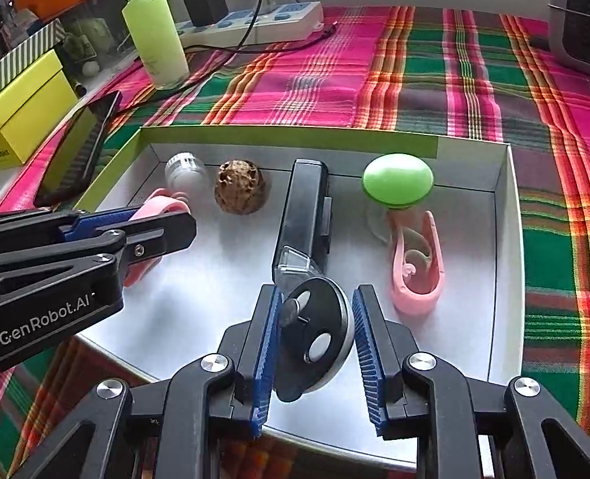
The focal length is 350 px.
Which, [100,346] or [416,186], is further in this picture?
[100,346]

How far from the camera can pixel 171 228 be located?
155 mm

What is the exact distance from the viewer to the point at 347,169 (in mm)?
195

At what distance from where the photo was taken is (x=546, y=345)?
11.9 cm

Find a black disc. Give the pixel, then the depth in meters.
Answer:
[316,339], 0.108 meters

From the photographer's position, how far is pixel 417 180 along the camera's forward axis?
14.8cm

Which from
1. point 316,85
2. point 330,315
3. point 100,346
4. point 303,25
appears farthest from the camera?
point 303,25

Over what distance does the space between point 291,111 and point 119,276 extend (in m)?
0.20

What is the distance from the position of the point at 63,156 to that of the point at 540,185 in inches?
16.30

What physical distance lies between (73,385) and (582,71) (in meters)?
0.47

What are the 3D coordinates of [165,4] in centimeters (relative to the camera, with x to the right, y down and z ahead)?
(-14.0, -24.0, 28.4)

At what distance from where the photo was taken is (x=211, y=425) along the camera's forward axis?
67 mm

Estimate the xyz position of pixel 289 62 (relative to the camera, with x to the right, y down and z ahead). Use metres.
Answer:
(-0.007, -0.173, 0.312)

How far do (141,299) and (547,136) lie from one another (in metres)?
0.28

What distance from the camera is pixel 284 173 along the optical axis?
0.21 metres

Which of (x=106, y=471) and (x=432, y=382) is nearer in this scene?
(x=106, y=471)

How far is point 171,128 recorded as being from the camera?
0.22 meters

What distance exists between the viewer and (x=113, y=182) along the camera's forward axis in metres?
0.22
